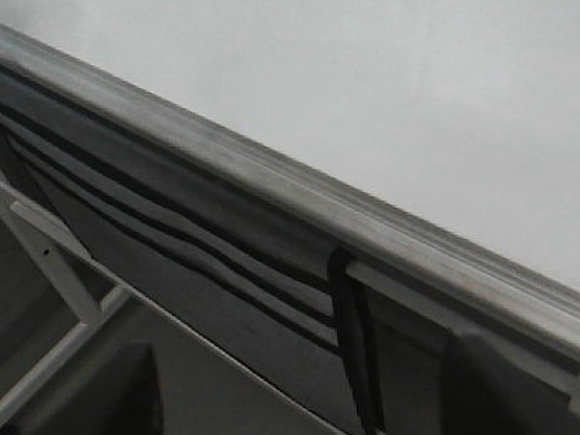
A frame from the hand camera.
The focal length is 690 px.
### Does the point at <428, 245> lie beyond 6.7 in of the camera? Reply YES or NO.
YES.

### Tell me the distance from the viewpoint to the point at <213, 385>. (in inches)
Approx. 46.4 in.

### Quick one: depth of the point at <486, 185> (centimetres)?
Approx. 24.7 cm.

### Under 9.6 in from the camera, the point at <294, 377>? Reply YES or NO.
NO.

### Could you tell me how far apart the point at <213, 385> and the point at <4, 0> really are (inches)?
Approx. 34.7 in.

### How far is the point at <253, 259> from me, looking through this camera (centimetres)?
Approx. 46.2 cm.

